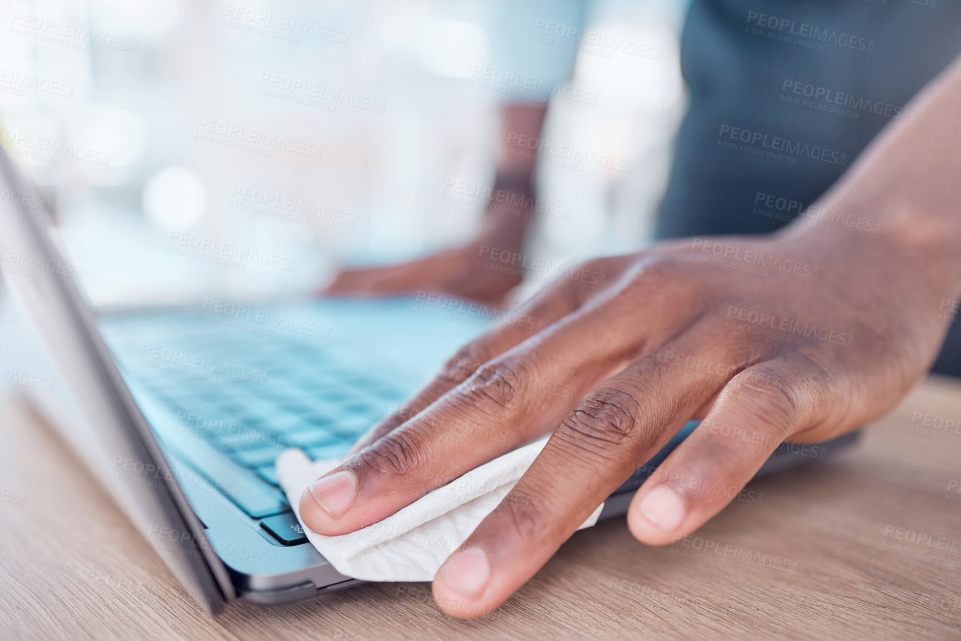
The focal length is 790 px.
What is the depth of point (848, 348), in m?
0.324
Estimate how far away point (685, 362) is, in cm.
29.3
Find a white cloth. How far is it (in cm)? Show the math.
Location: (415, 522)
Opposite edges: (306, 533), (603, 504)
Size in pixels = √((603 - 306)² + (533 - 504)²) = 298 px
Actual size ≈ 9.0 cm
Depth = focal length × actual size / size in pixels = 790 × 9.0 / 298 = 23.9 cm
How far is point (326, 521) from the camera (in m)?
0.227
